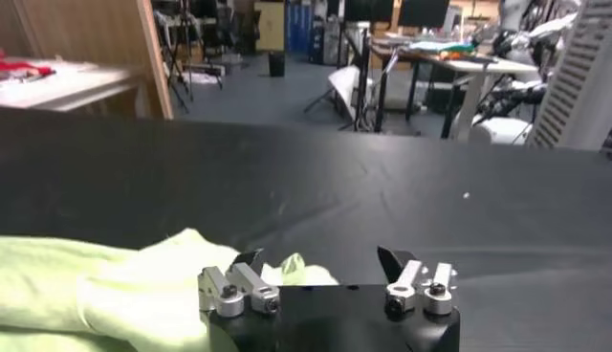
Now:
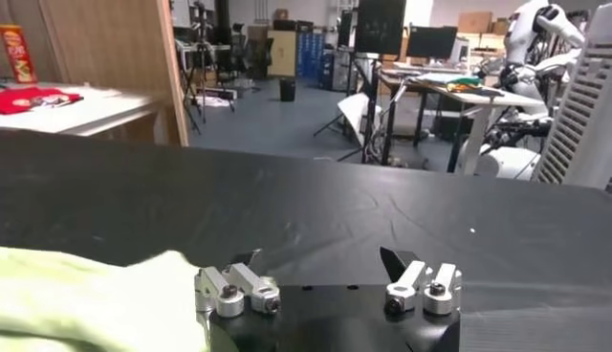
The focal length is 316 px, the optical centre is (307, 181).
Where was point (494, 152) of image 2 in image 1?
[487, 122]
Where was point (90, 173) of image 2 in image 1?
[61, 148]
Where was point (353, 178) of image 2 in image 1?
[341, 146]
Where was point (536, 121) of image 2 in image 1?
[530, 89]
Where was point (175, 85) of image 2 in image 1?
[155, 59]
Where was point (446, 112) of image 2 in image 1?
[438, 84]
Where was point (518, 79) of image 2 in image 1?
[512, 47]
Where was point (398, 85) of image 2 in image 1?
[389, 55]
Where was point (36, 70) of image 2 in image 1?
[4, 44]
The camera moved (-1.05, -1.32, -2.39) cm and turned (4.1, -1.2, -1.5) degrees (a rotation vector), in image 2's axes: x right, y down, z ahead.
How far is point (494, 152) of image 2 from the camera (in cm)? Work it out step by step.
Match in image 1: (487, 122)
Lens distortion: small
Corrected for the turn = (487, 122) rotated by (-4.1, 1.2, 1.5) degrees = (495, 149)
Disparity in y = 149 - 152 = -3 px, too small to triangulate
Estimated depth ≈ 244.2 cm
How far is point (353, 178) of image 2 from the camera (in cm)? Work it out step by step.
Match in image 1: (341, 146)
Lens distortion: small
Corrected for the turn = (341, 146) rotated by (-4.1, 1.2, 1.5) degrees = (348, 170)
Disparity in y = 170 - 178 = -8 px, too small to triangulate
Estimated depth ≈ 53.6 cm
